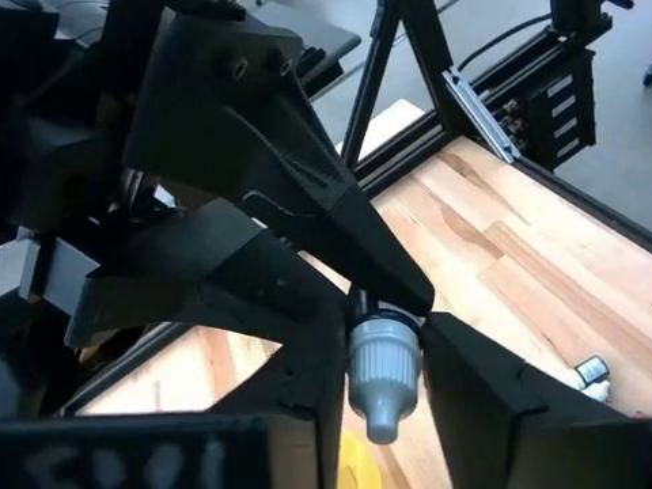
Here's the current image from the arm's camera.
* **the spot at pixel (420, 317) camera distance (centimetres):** 10.7
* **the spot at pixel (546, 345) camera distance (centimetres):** 40.7
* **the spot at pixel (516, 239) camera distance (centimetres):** 49.4
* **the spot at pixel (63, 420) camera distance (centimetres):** 3.6
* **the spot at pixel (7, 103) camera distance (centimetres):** 9.0
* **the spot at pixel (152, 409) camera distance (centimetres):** 60.5
